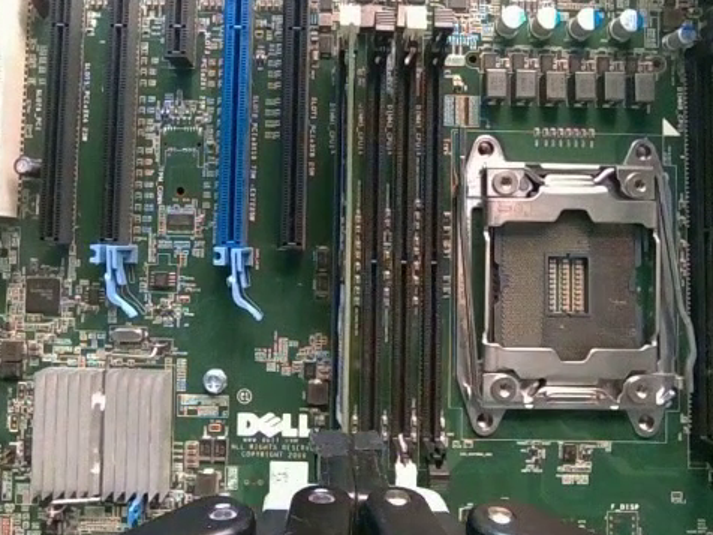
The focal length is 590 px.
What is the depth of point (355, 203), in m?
0.207
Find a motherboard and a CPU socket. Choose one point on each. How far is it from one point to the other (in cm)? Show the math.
Motherboard: pixel (288, 167), depth ≈ 20.3 cm
CPU socket: pixel (562, 331), depth ≈ 20.3 cm
Offset in the image plane ≈ 11.0 cm
Depth offset = 20.3 − 20.3 = 0.0 cm
Straight-line distance = √(offset in the image plane² + depth offset²) = √(11.0² + 0.0²) = 11.0 cm
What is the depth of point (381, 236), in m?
0.205
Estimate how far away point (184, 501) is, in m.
0.203
